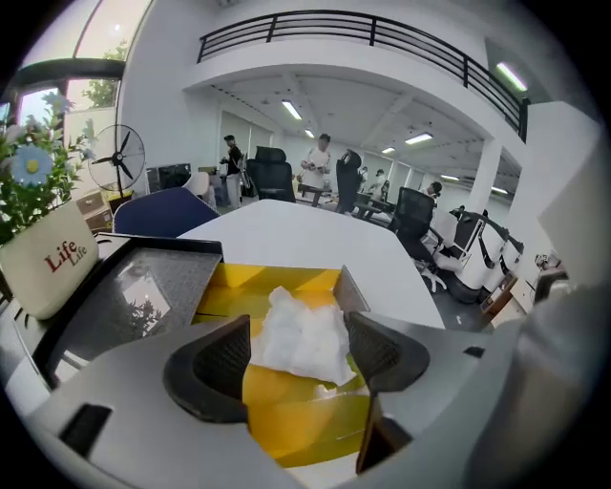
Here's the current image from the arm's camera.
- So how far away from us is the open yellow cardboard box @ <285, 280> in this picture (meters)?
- The camera is 0.202 meters from the open yellow cardboard box @ <285, 280>.
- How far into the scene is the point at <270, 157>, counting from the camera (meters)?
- Depth: 1.265 meters.
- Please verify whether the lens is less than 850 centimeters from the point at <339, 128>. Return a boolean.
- True
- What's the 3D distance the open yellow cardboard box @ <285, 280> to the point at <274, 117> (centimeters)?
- 593.3 centimeters
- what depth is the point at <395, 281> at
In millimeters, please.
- That's 285 millimeters.
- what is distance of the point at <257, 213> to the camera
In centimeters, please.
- I'd estimate 49.1 centimeters.
